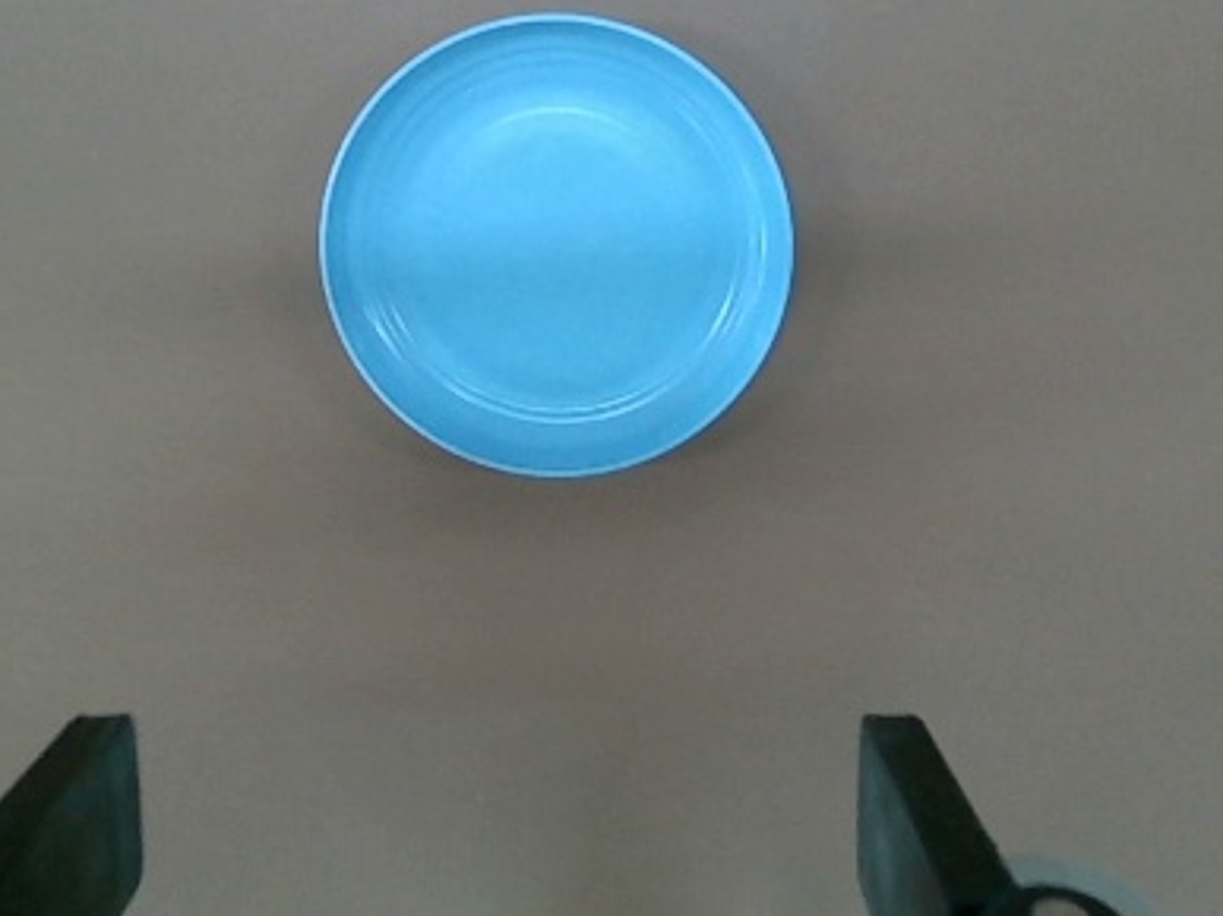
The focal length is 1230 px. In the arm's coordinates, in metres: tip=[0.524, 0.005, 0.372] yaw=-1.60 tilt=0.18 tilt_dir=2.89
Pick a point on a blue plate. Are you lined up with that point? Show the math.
Blue plate: at (557, 219)
Going straight down, the gripper lands at: (588, 200)
Gap right in the picture ~ -0.013 m
Gap up in the picture ~ -0.007 m
Picture right, in the arm's axes = (cos(yaw), sin(yaw)) = (cos(-1.60), sin(-1.60)) = (-0.029, -1.000)
Picture up, in the arm's axes = (-sin(yaw), cos(yaw)) = (1.000, -0.029)
Move = gap right * picture right + gap up * picture up = -0.013 * (-0.029, -1.000) + (-0.007) * (1.000, -0.029) = (-0.007, 0.013) m
New position = tip + move = (0.524, 0.005) + (-0.007, 0.013) = (0.517, 0.018) m
Distance to move = sqrt((-0.007)**2 + 0.013**2) = 0.015 m
Lined up (within 0.02 m)? 0.015 < 0.02, so yes
